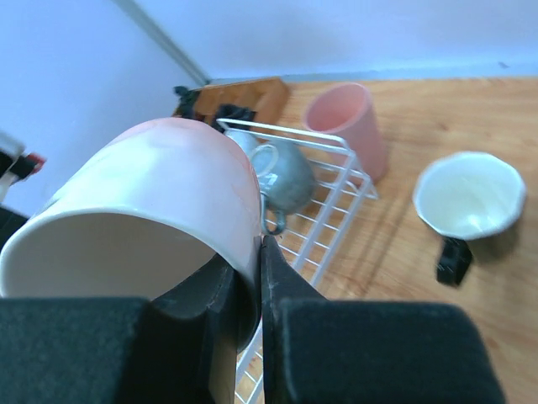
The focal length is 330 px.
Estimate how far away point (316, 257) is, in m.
0.47
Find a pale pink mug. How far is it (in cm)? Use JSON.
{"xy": [342, 113], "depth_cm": 45.2}
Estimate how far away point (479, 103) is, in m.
0.44
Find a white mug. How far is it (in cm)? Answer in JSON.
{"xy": [165, 198], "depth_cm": 9.6}
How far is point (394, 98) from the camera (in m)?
0.53
